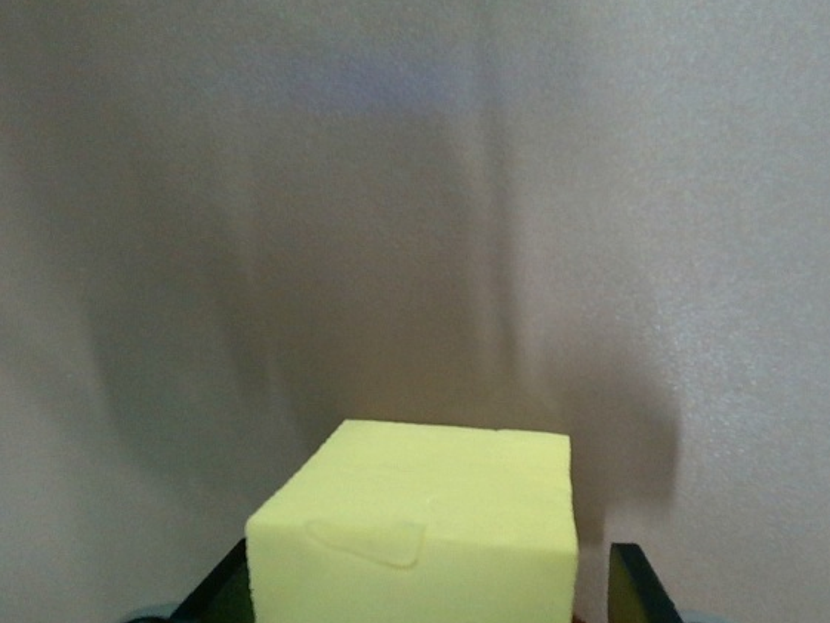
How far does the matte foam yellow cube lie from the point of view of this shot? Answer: 104 mm
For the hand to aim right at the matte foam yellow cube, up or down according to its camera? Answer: Up
